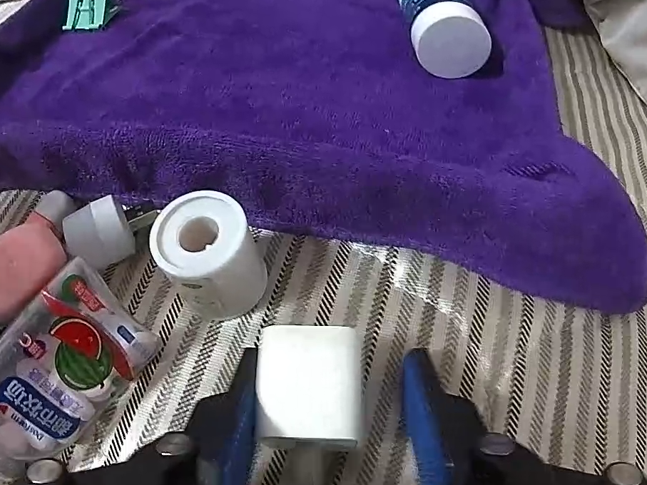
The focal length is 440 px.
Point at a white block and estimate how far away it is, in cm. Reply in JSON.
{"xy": [308, 383], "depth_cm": 9.5}
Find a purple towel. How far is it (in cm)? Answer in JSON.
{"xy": [256, 68], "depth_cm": 20.1}
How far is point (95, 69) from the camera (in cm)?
21.2
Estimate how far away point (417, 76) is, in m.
0.193
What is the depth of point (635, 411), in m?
0.112
